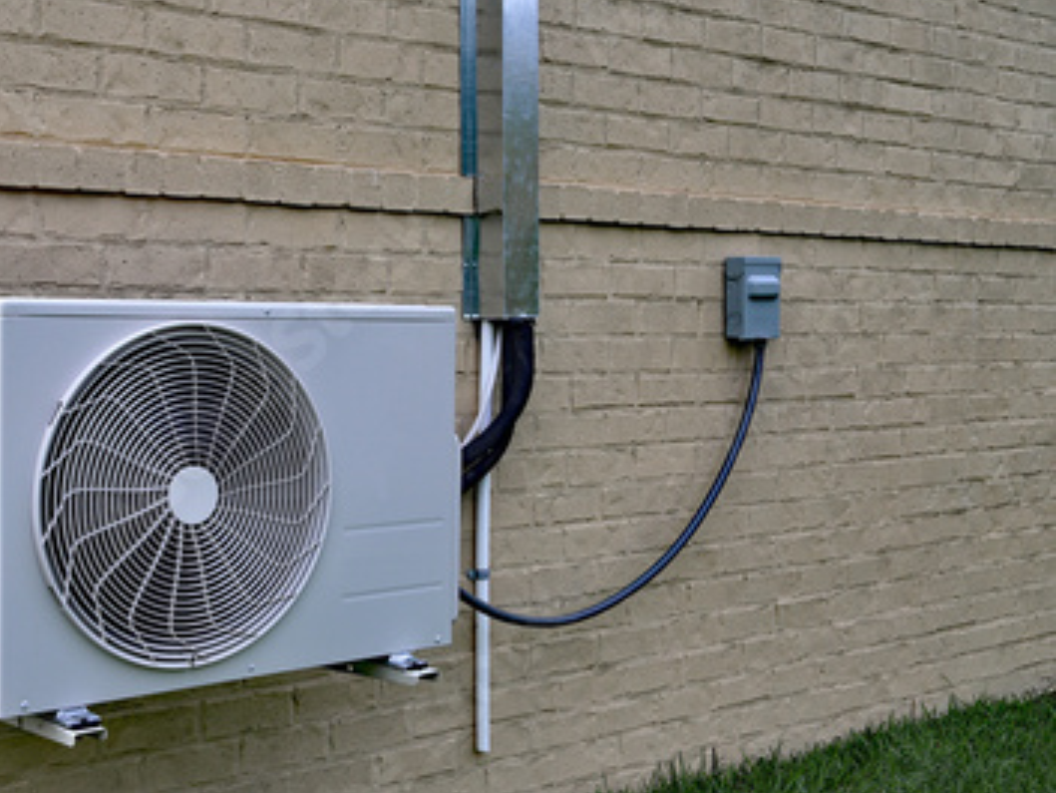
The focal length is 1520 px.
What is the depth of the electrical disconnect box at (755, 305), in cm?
408.2
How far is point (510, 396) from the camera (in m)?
3.510
